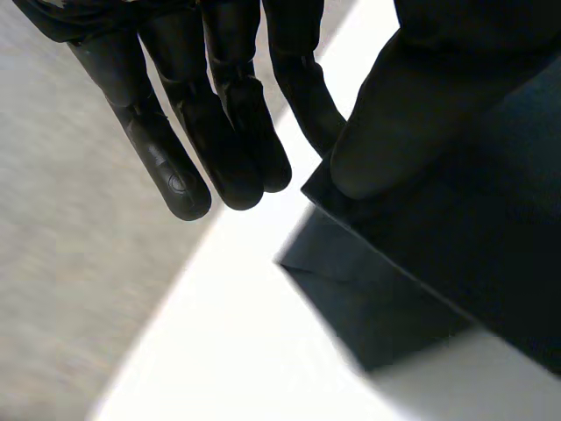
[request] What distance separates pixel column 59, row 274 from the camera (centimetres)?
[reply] Pixel column 59, row 274 has a depth from the camera of 59.2 centimetres.
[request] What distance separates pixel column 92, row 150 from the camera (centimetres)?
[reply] Pixel column 92, row 150 has a depth from the camera of 59.8 centimetres.
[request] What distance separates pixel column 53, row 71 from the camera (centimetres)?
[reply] Pixel column 53, row 71 has a depth from the camera of 55.9 centimetres.
